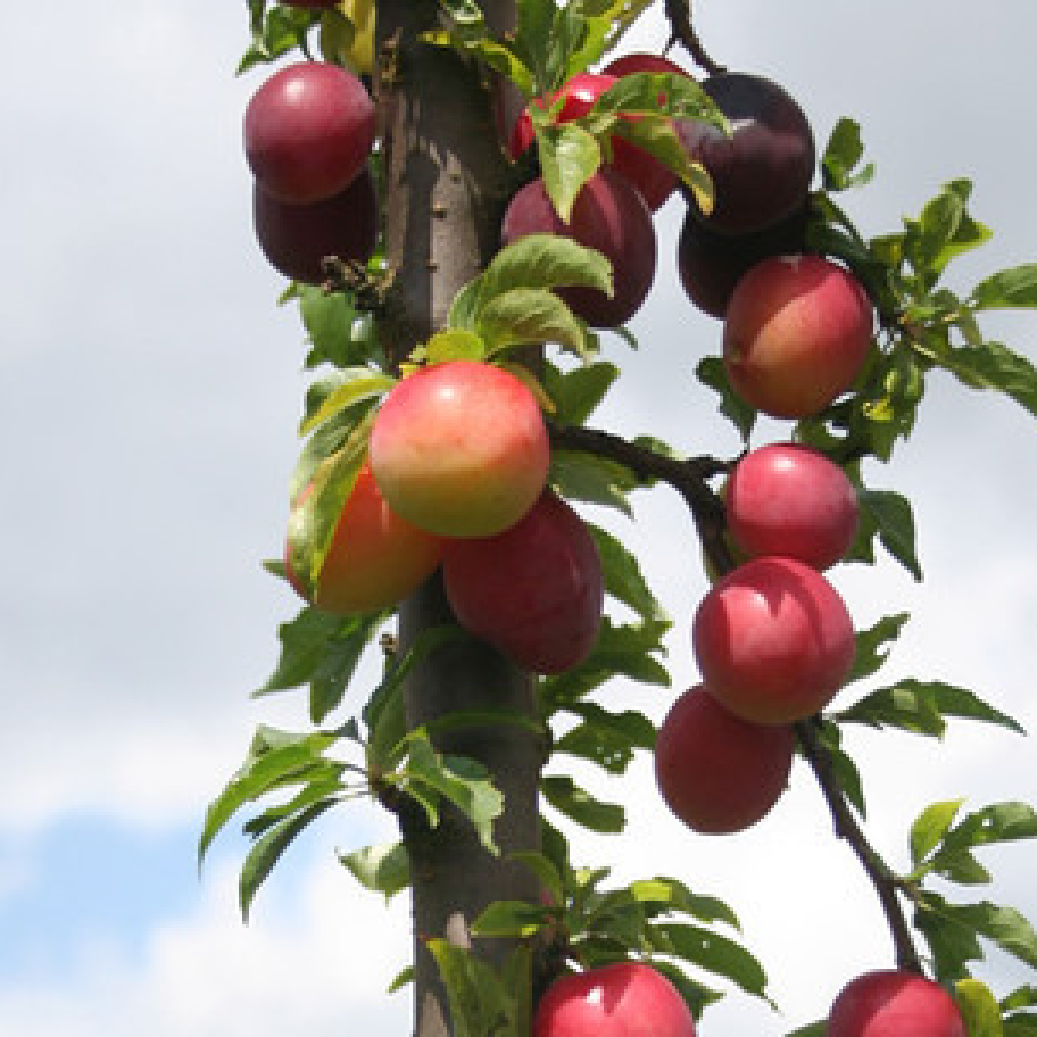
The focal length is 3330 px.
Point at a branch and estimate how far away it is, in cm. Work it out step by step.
Location: (861, 844)
Opposite edges: (803, 724), (919, 970)
Span in pixels = √((919 − 803)² + (970 − 724)²) = 272 px
Actual span ≈ 7.1 cm
Depth = focal length × actual span ÷ span in pixels = 3330 × 7.1 ÷ 272 = 86.9 cm
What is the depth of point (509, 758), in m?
0.81
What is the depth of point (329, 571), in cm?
80.4
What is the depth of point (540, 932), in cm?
79.9
